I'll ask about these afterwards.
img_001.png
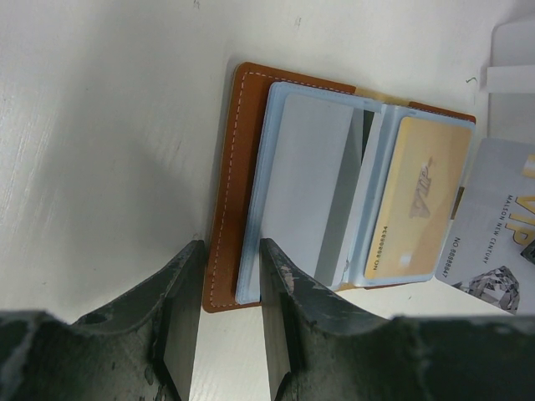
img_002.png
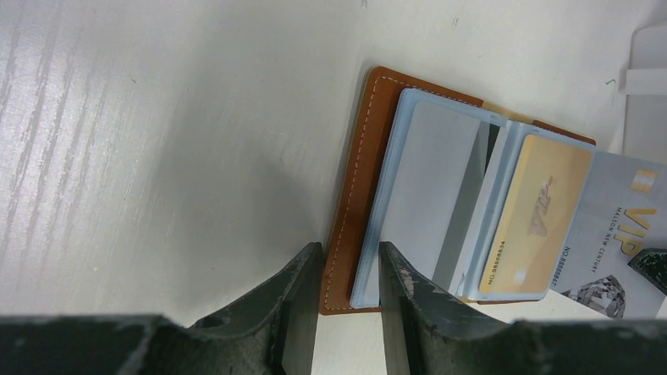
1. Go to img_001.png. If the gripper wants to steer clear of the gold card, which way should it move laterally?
left
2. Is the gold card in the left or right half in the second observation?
right
